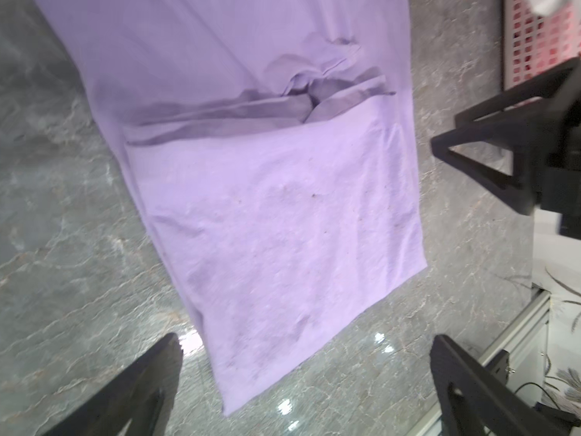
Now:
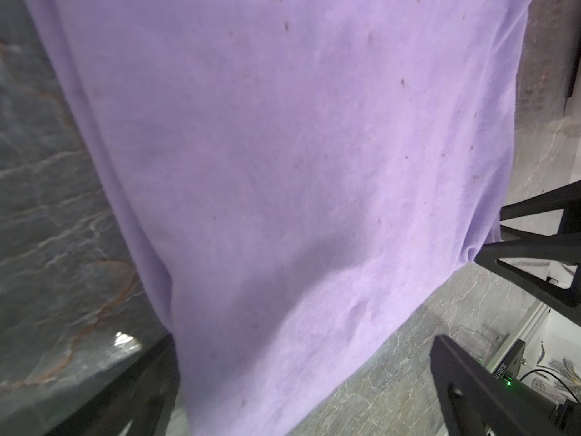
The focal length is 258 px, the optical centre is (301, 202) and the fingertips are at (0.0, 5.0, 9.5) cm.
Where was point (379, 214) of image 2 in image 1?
[308, 269]
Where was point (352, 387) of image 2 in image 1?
[310, 381]
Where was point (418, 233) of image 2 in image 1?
[344, 272]
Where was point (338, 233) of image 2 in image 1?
[282, 284]
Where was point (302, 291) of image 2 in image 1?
[264, 316]
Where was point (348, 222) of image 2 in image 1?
[287, 277]
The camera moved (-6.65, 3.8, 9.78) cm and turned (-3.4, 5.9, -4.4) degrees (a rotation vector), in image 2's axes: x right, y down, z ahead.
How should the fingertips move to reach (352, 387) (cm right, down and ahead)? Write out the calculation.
In image 1: (310, 381)
Lens distortion: small
Corrected for the turn = (310, 381) rotated by (3.4, -5.9, 4.4) degrees = (271, 359)
Shift in x = 271 − 352 = -81 px
Pixels from centre = 271 − 301 = -30 px
Depth = (focal length × move right − pixels from centre × move ahead) / shift = (258 × (-6.65) − (-30) × 9.78) / (-81) = (-1715.7 − (-293.4)) / (-81) = -1422.3 / (-81) = 17.6 cm
Right of the camera ≈ 3.5 cm
Down from the camera ≈ 11.8 cm
Offset = (right, down, depth) − fingertips = (3.5, 11.8, 17.6) − (0.0, 5.0, 9.5) = (3.5, 6.8, 8.1) cm
Would closing now pinch that exact spot? no
